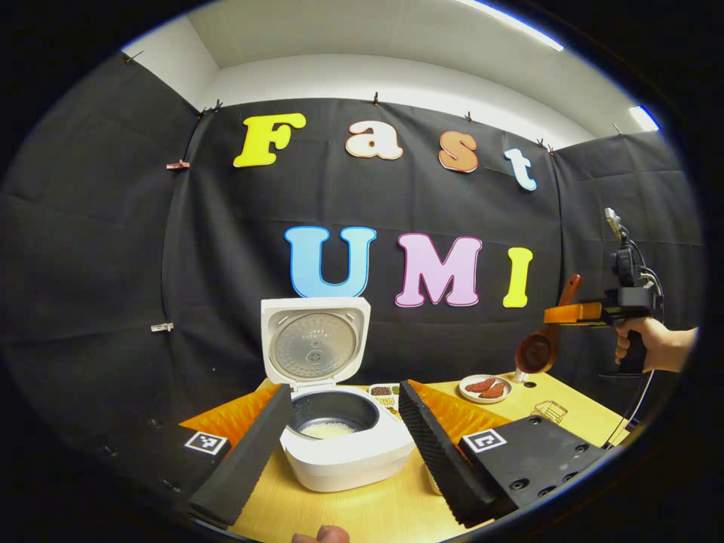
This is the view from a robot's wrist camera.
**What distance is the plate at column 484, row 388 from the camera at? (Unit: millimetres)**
about 707 mm

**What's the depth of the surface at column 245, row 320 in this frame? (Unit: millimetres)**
about 813 mm

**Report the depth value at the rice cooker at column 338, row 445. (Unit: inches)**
about 10.9 in

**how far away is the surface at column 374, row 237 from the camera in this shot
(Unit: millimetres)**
about 880 mm

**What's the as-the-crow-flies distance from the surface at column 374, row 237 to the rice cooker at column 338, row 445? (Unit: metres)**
about 0.751 m

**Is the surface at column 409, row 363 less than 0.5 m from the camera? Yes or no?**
no

